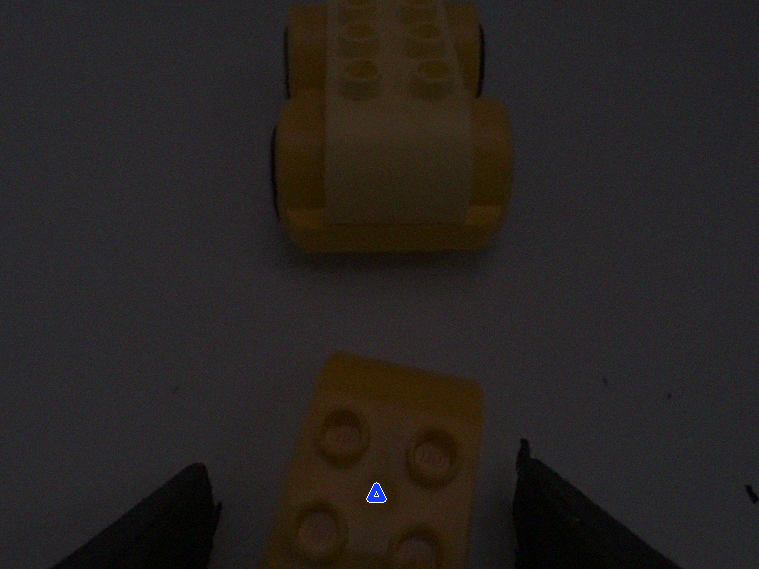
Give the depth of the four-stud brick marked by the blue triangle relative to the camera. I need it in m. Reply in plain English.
The four-stud brick marked by the blue triangle sits about 0.082 m away.

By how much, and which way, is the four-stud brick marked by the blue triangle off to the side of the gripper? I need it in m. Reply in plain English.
I'd say 0.002 m to the right.

